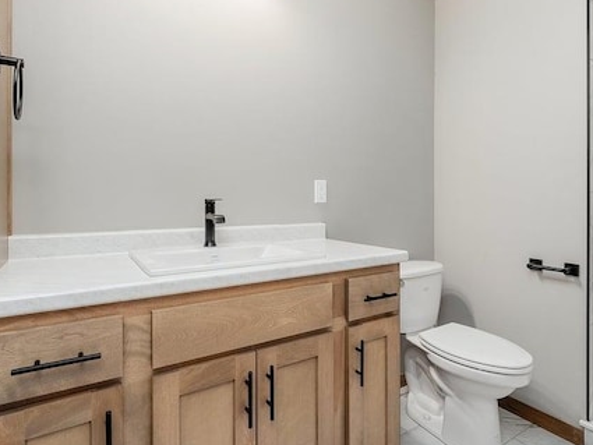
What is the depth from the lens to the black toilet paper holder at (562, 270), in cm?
180.3
